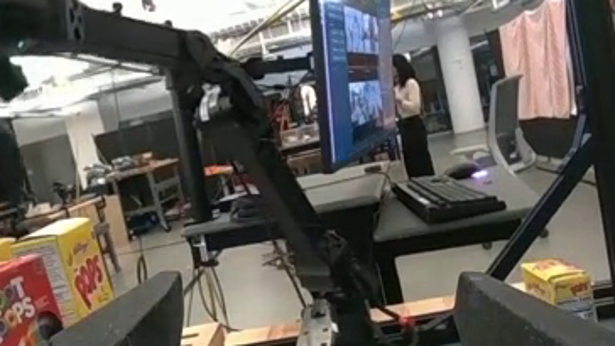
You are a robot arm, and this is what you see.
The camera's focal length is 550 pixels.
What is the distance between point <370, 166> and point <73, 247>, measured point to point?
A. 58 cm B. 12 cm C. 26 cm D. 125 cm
D
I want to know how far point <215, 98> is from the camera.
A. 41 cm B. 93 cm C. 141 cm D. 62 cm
D
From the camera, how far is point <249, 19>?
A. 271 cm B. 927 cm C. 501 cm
C
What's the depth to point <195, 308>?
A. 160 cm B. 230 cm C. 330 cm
C
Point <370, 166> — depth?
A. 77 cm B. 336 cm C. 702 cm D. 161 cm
D
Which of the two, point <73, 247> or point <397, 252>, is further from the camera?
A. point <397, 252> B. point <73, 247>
A
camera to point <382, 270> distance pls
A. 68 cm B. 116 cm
B
